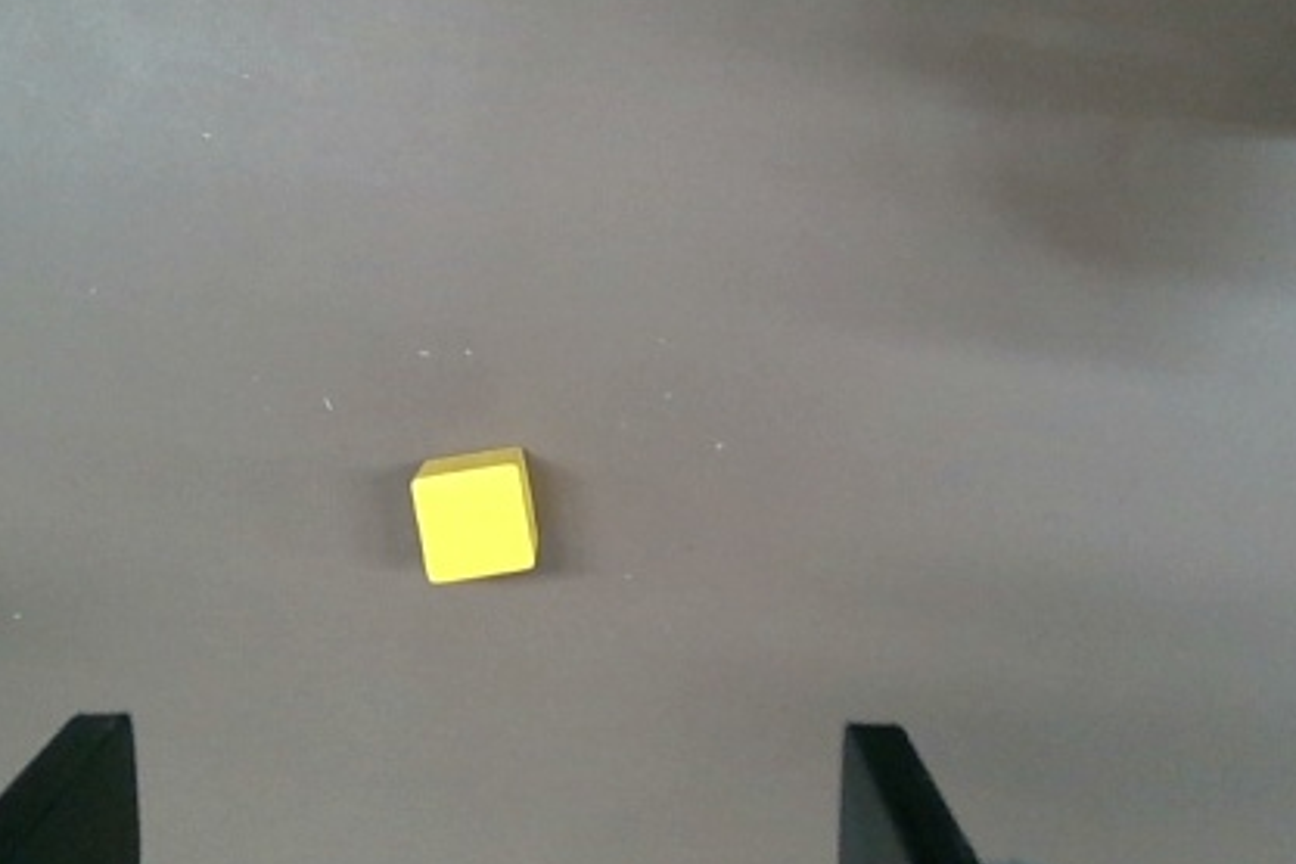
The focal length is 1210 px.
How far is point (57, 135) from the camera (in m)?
0.587
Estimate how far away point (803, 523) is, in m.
0.591
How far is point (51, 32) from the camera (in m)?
0.584
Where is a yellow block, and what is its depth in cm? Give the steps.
Location: (470, 498)
Endpoints: (420, 525), (534, 506)
Size in pixels = √((534 - 420)² + (525 - 506)²) = 116 px
Actual size ≈ 5.2 cm
Depth = focal length × actual size / size in pixels = 1210 × 5.2 / 116 = 54.2 cm
